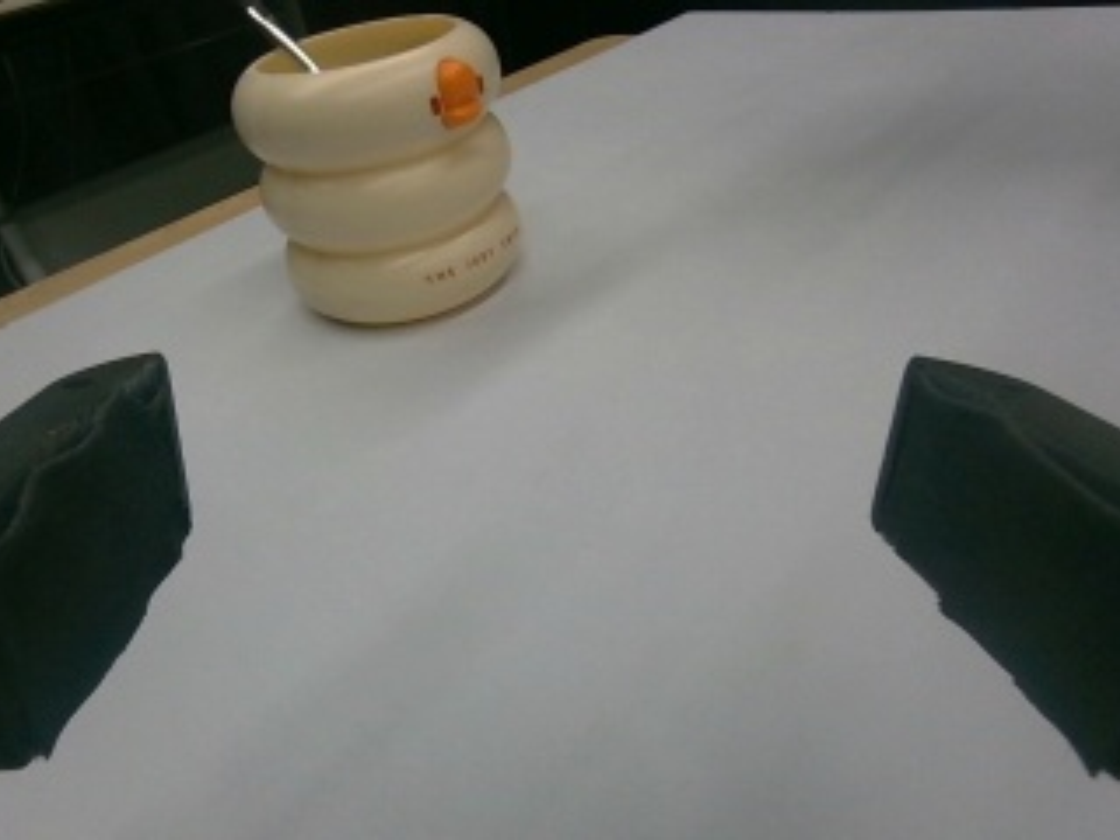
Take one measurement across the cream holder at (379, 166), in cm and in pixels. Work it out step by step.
Physical size ≈ 9.6 cm
Edges: (265, 203), (510, 141)
Apparent size = sqrt((510 - 265)^2 + (203 - 141)^2) = 253 px
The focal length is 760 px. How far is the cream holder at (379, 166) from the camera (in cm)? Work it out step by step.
Depth = focal length * physical size / apparent size = 760 * 9.6 / 253 = 28.8 cm
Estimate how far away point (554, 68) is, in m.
0.642
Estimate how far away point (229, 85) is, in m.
1.775
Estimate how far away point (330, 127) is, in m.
0.256
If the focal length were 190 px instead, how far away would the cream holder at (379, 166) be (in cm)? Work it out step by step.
Depth = focal length * physical size / apparent size = 190 * 9.6 / 253 = 7.2 cm
